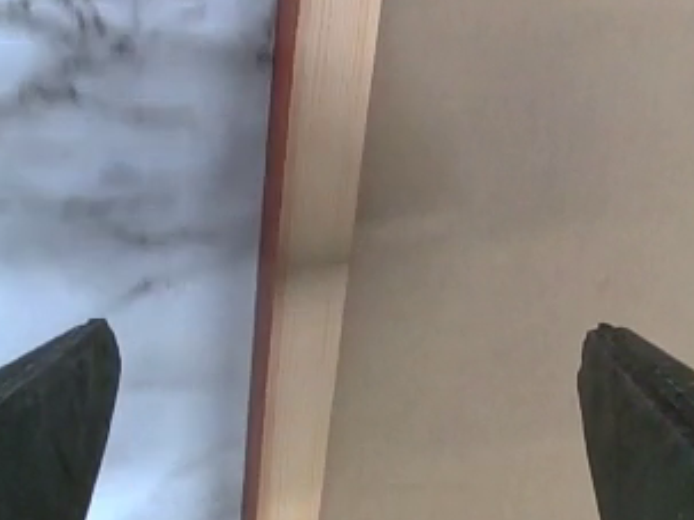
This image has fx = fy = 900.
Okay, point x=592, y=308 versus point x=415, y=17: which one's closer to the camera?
Point x=415, y=17.
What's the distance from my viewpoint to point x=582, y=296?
20.6 centimetres.
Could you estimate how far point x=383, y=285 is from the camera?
19.2 centimetres.
